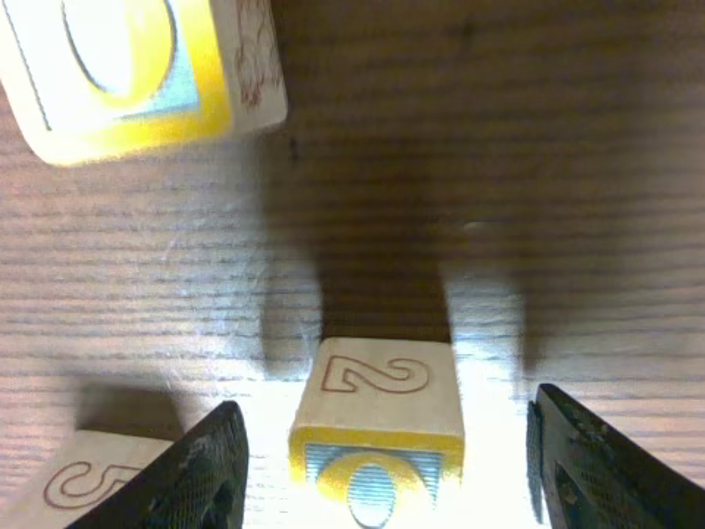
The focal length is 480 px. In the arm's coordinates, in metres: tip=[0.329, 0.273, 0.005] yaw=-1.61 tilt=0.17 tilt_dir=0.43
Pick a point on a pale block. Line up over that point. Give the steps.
Pale block: at (99, 460)
Going straight down, the gripper lands at: (376, 437)
Offset right in the picture: about -0.065 m
Offset up in the picture: about -0.015 m
Picture right, in the arm's axes = (cos(yaw), sin(yaw)) = (cos(-1.61), sin(-1.61)) = (-0.039, -0.999)
Picture up, in the arm's axes = (-sin(yaw), cos(yaw)) = (0.999, -0.039)
Move = offset right * picture right + offset up * picture up = -0.065 * (-0.039, -0.999) + (-0.015) * (0.999, -0.039) = (-0.012, 0.066) m
Goal = tip + move = (0.329, 0.273) + (-0.012, 0.066) = (0.317, 0.339) m
Distance to move = sqrt((-0.012)^2 + 0.066^2) = 0.067 m
Lined up before the move (within 0.02 m)? 0.067 >= 0.02, so no
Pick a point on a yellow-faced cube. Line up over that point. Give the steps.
Yellow-faced cube: at (376, 432)
Going straight down, the gripper lands at: (376, 437)
Offset right in the picture: about 0.002 m
Offset up in the picture: about 0.011 m
Picture right, in the arm's axes = (cos(yaw), sin(yaw)) = (cos(-1.61), sin(-1.61)) = (-0.039, -0.999)
Picture up, in the arm's axes = (-sin(yaw), cos(yaw)) = (0.999, -0.039)
Move = offset right * picture right + offset up * picture up = 0.002 * (-0.039, -0.999) + 0.011 * (0.999, -0.039) = (0.011, -0.002) m
Goal = tip + move = (0.329, 0.273) + (0.011, -0.002) = (0.340, 0.271) m
Distance to move = sqrt(0.011^2 + (-0.002)^2) = 0.011 m
Lined up before the move (within 0.02 m)? 0.011 < 0.02, so yes
